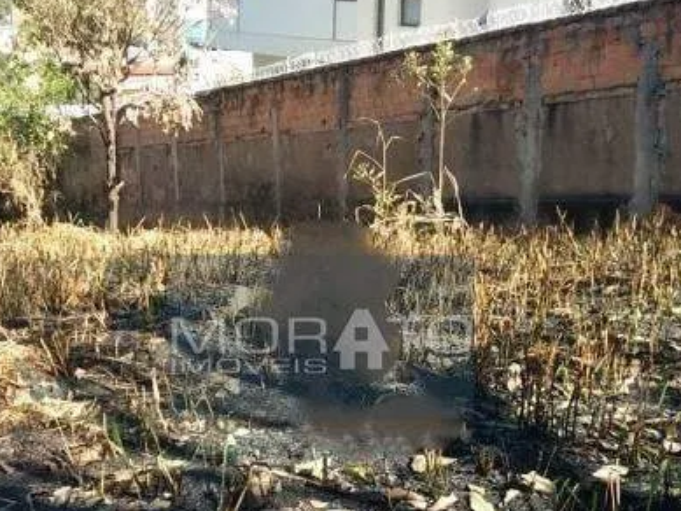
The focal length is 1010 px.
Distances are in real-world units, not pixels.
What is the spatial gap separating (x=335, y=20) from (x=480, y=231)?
21.5 meters

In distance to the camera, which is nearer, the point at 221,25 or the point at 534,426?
the point at 534,426

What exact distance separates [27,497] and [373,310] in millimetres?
2184

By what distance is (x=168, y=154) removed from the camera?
16.7 meters

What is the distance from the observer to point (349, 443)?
3.45 meters

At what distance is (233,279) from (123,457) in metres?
2.69

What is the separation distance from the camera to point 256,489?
3.04 meters

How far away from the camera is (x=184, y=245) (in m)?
7.90

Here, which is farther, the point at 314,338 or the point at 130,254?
the point at 130,254

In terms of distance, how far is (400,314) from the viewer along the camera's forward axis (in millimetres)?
4890

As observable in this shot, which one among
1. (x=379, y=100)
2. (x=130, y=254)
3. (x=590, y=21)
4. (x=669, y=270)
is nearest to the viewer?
(x=669, y=270)

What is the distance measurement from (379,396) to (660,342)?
4.55 feet

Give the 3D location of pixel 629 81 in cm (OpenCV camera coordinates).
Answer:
(275, -165, 987)

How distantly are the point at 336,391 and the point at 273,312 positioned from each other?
3.71ft

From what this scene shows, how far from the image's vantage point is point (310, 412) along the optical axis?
373 cm

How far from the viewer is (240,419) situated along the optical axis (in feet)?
12.0

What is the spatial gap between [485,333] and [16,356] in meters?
2.02

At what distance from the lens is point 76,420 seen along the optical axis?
11.6 feet

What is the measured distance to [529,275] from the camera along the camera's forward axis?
5.53m

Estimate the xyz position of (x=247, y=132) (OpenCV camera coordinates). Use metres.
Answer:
(-1.35, -1.77, 14.84)

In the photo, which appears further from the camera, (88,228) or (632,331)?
(88,228)

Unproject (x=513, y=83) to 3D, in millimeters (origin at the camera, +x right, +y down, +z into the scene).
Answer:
(1825, -1807, 10906)

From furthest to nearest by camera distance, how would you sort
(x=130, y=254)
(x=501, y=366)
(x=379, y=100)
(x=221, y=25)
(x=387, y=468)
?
(x=221, y=25)
(x=379, y=100)
(x=130, y=254)
(x=501, y=366)
(x=387, y=468)
